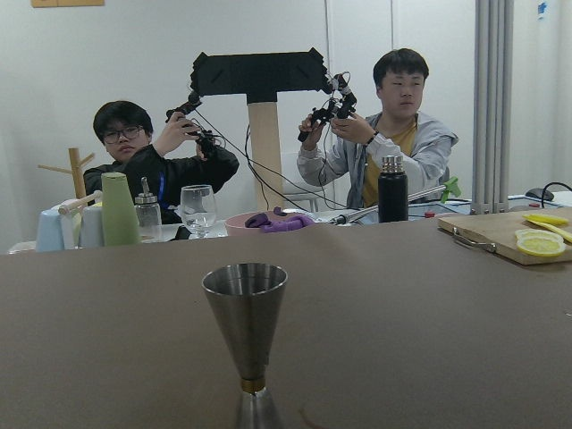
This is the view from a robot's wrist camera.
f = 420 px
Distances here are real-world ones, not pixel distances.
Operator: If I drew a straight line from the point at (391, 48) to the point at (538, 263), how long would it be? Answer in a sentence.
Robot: The point at (391, 48) and the point at (538, 263) sit about 2.40 m from each other.
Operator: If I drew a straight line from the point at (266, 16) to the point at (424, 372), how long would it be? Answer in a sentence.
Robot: The point at (266, 16) and the point at (424, 372) sit about 2.55 m from each other.
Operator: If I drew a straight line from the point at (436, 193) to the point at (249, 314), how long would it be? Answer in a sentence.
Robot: The point at (436, 193) and the point at (249, 314) sit about 1.35 m from each other.
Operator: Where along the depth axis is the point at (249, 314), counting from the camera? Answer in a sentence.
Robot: As far as I can tell, the point at (249, 314) is 0.21 m from the camera.
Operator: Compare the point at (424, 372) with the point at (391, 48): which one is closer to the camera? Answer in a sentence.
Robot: Of the point at (424, 372) and the point at (391, 48), the shallower in depth is the point at (424, 372).
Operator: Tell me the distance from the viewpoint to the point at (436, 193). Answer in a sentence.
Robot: Looking through the camera, the point at (436, 193) is about 1.44 m away.
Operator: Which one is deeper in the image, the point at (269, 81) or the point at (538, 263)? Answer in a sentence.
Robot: In terms of distance to the camera, between the point at (538, 263) and the point at (269, 81) the larger belongs to the point at (269, 81).
